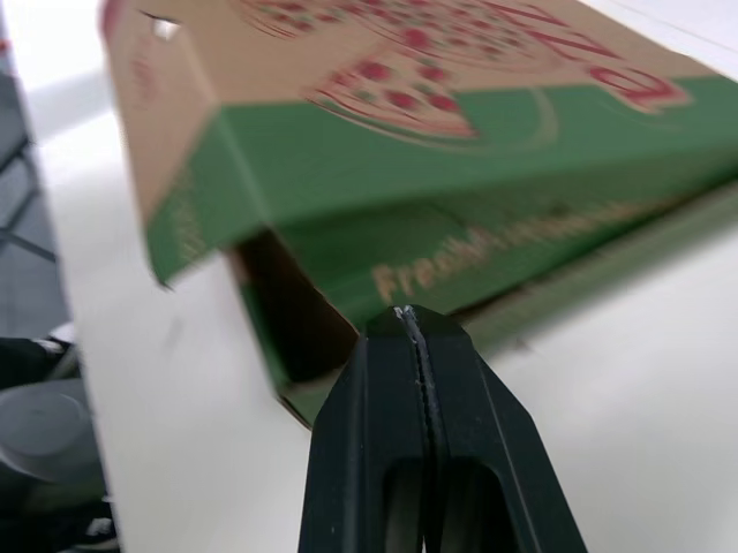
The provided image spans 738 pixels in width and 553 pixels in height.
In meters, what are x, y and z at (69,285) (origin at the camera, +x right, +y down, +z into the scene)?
(-0.151, 0.003, 0.225)

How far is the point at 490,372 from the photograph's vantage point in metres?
0.072

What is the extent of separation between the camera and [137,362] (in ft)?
0.653

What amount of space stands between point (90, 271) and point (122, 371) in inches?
2.64

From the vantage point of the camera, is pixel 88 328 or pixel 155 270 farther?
pixel 88 328

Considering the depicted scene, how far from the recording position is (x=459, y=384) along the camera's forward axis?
67mm

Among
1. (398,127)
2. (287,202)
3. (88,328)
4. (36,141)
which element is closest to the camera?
(287,202)

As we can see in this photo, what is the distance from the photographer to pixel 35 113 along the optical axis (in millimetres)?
325

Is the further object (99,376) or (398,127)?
(99,376)

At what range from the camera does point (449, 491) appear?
59 millimetres

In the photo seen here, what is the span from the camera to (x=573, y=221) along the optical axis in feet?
0.428

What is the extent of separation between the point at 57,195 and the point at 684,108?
0.321m

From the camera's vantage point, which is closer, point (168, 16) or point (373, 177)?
point (373, 177)

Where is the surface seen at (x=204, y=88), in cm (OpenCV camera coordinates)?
(-4.1, -4.8, 11.2)

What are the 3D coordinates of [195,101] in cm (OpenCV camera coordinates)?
(-4.4, -4.5, 11.3)

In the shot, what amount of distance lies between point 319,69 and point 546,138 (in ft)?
0.219

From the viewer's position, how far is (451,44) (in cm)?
16.4

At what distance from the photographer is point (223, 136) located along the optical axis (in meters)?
0.098

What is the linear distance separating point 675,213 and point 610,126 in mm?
46

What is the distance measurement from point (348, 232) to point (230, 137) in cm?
3.4

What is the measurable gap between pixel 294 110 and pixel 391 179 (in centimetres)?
3.3

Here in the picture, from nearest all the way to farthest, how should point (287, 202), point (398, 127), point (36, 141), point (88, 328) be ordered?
1. point (287, 202)
2. point (398, 127)
3. point (88, 328)
4. point (36, 141)

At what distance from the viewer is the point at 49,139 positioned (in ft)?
0.998
